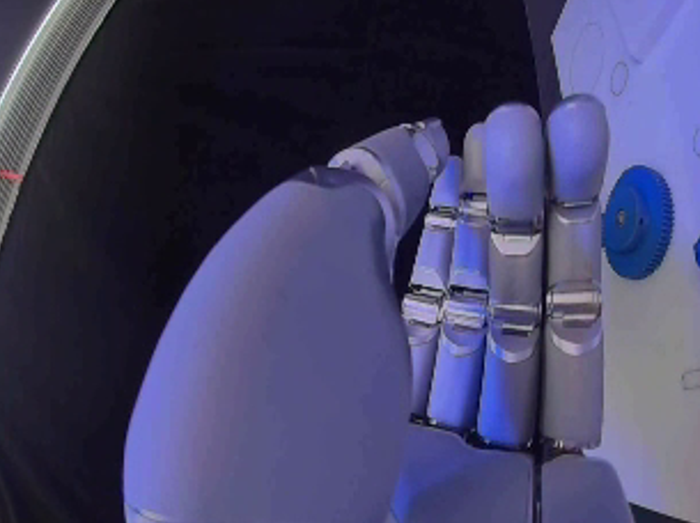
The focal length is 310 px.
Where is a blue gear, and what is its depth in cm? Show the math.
Location: (639, 205)
Edge pixels: (639, 166), (639, 278)
Apparent size = 278 - 166 = 112 px
Physical size ≈ 5.8 cm
Distance from the camera = focal length * physical size / apparent size = 310 * 5.8 / 112 = 16.1 cm
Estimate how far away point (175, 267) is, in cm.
68.0
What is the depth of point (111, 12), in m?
0.870
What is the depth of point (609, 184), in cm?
20.0
